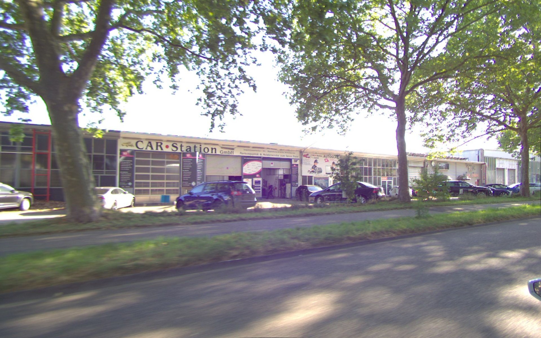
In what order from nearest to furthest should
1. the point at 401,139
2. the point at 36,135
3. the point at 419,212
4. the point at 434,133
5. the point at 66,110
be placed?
1. the point at 66,110
2. the point at 419,212
3. the point at 401,139
4. the point at 36,135
5. the point at 434,133

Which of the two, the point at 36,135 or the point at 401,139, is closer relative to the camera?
the point at 401,139

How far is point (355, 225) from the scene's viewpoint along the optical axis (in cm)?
758

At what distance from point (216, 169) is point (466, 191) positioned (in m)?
20.1

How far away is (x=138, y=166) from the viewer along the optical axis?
21.9 m

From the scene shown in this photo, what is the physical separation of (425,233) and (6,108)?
652 inches

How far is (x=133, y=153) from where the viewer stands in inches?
858

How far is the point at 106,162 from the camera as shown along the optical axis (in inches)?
814

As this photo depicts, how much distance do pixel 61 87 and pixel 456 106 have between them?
2660 cm

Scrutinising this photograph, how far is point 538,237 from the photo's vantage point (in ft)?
23.2

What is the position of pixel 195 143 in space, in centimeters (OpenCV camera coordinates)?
(-673, -232, 2405)

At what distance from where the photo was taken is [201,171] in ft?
78.7

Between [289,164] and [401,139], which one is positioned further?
[289,164]

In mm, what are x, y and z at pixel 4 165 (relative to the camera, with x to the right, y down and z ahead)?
(-17314, -333, 17955)

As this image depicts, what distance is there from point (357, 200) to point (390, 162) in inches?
1382

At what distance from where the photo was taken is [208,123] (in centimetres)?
1299

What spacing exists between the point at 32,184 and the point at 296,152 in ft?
71.6

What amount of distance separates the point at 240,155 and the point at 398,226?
19.9 meters

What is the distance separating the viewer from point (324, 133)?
795 inches

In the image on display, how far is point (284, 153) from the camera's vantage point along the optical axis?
94.6 feet

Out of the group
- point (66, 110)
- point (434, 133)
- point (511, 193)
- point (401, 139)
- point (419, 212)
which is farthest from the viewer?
point (434, 133)

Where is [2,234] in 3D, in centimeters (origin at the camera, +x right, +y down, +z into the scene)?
(-628, 142, 644)

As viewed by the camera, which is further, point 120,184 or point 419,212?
point 120,184
